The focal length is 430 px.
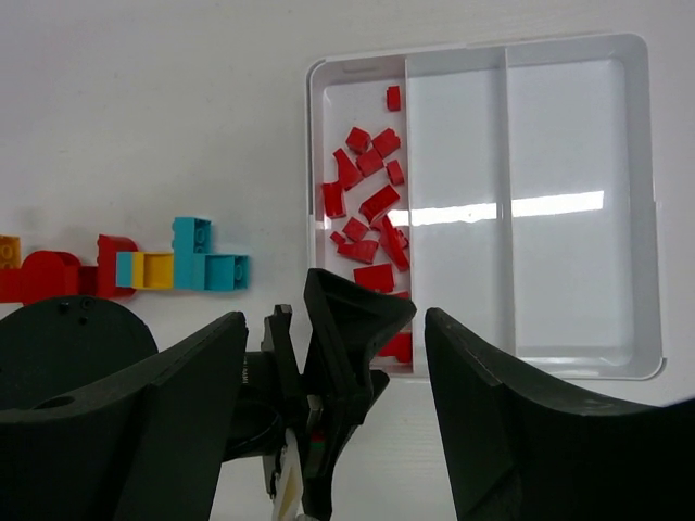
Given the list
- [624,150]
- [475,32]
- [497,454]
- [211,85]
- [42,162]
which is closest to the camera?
[497,454]

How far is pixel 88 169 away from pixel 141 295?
14.5 centimetres

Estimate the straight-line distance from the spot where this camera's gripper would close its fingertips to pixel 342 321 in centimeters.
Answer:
10.6

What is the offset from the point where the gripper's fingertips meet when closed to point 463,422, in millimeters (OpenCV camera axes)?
(32, 18, -49)

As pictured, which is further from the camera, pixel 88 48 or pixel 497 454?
pixel 88 48

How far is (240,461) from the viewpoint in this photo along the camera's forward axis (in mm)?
414

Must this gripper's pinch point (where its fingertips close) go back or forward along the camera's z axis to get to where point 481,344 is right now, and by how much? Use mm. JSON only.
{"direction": "back", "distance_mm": 43}

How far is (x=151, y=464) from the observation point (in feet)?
0.258

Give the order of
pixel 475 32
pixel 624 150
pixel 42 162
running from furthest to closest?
pixel 42 162 > pixel 475 32 > pixel 624 150

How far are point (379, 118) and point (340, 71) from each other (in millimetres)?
53

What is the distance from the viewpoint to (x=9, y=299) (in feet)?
1.271

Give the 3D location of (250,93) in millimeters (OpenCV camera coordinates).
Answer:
(-96, -164, 413)

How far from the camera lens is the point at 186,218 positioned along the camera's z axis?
374 mm

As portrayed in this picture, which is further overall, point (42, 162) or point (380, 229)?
point (42, 162)

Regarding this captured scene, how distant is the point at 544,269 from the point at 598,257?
0.045 meters

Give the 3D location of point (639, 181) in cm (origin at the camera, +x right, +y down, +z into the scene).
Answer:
(23.0, -6.5, 33.8)

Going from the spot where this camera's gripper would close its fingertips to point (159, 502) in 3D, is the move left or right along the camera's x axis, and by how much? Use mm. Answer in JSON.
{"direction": "left", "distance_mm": 32}

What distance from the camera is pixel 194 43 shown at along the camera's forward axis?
42.3cm

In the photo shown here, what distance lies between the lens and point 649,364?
0.325 metres

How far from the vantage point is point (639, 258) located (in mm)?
341

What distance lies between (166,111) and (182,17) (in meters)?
0.095

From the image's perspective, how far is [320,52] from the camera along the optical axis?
0.401 metres

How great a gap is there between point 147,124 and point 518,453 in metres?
0.465

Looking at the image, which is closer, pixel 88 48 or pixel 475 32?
pixel 475 32

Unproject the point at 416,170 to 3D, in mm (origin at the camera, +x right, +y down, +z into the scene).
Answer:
(59, -82, 380)

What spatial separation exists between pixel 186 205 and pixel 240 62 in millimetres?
150

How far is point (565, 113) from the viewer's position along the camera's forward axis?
0.361 meters
